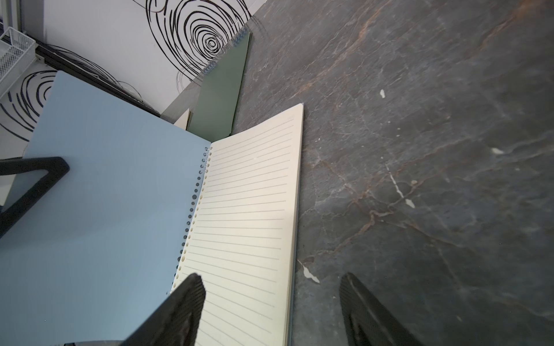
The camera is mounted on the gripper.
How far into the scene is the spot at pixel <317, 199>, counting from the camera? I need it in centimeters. about 16.8 centimeters
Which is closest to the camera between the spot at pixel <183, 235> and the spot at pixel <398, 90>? the spot at pixel <398, 90>
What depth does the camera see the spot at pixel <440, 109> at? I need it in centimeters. about 13.0 centimeters
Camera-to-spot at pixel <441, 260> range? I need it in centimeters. about 10.4 centimeters
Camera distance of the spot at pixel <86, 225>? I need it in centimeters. about 21.1 centimeters
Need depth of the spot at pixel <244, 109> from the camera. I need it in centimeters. about 32.1 centimeters
